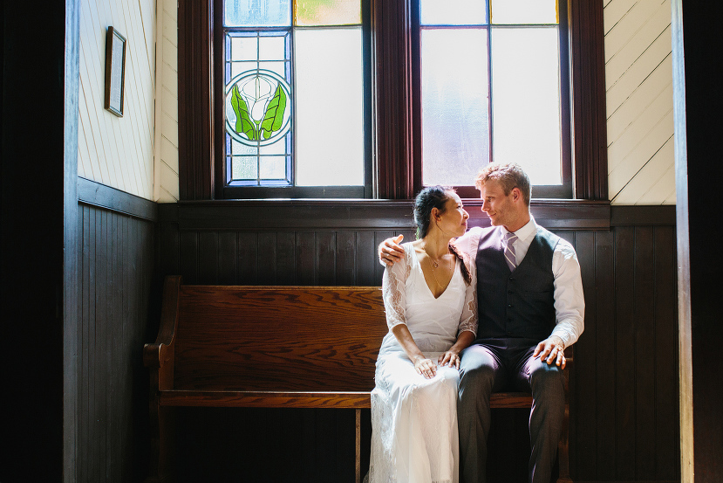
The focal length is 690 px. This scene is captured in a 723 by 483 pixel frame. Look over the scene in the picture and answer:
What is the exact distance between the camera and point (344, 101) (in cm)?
366

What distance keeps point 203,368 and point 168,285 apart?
44 centimetres

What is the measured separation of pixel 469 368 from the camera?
2.86 meters

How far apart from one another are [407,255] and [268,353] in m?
0.85

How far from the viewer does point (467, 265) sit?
3223mm

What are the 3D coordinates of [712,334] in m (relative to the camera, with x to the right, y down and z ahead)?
(1.08, 0.29, 2.08)

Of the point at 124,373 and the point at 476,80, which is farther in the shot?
the point at 476,80

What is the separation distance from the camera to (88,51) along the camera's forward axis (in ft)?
8.93

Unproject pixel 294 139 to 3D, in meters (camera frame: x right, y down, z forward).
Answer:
(-0.35, -0.54, 3.64)

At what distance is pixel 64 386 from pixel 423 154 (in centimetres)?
208

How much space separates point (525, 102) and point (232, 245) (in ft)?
5.61

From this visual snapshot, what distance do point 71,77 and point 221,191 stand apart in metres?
1.26

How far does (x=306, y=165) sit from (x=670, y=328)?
2.03 m

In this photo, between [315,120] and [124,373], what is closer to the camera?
[124,373]

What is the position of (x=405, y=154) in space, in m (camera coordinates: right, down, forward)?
(0.23, -0.45, 3.55)

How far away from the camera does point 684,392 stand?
2152mm

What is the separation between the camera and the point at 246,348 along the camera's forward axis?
3393 millimetres

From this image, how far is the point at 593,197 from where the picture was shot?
3.46 metres

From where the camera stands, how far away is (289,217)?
3.52m

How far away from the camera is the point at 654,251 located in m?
3.42

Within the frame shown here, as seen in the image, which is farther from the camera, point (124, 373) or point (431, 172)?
point (431, 172)
